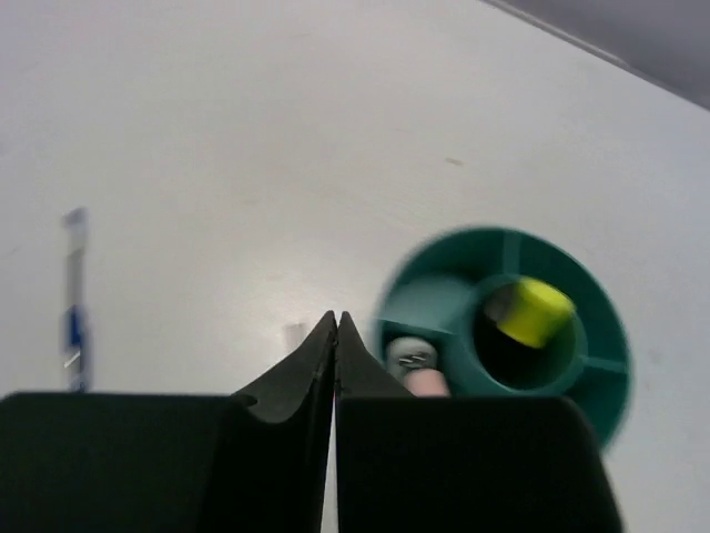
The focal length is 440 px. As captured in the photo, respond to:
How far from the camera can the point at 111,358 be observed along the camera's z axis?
31.5 centimetres

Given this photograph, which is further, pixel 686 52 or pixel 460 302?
pixel 686 52

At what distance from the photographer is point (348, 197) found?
0.380 m

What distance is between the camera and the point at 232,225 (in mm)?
361

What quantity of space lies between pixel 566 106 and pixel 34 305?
1.668ft

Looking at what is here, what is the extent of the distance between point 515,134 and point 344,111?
6.56 inches

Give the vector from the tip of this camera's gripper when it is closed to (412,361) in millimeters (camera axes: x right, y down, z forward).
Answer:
(39, 35, 104)

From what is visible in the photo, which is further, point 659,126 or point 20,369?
point 659,126

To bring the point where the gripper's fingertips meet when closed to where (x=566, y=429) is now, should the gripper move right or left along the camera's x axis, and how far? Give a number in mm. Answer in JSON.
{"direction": "right", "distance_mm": 22}

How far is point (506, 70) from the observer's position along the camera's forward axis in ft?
1.472

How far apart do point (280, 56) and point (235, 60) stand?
44mm

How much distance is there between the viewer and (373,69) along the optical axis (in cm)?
43.6

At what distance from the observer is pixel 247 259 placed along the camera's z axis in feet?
1.153

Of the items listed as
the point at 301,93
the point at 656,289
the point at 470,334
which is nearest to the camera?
the point at 470,334

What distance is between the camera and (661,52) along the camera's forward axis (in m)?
0.473

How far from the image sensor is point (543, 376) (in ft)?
0.813

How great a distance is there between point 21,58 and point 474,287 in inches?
18.37

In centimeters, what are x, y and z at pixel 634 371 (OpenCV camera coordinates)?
(22.1, 7.8, 34.1)

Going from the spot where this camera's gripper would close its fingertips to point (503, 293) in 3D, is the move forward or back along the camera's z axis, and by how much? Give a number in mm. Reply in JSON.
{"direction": "forward", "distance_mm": 94}

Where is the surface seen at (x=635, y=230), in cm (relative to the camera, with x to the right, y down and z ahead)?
(25.3, -3.9, 38.9)

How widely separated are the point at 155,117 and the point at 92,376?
0.768 ft

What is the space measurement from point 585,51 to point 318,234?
0.364 metres

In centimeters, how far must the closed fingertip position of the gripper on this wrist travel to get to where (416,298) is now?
18.5

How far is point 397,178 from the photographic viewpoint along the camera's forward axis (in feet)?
1.282

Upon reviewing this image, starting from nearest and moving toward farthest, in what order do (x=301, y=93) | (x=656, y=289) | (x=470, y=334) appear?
(x=470, y=334)
(x=656, y=289)
(x=301, y=93)

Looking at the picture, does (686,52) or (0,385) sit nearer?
(0,385)

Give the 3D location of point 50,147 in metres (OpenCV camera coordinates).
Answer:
(-0.267, -0.110, 0.376)
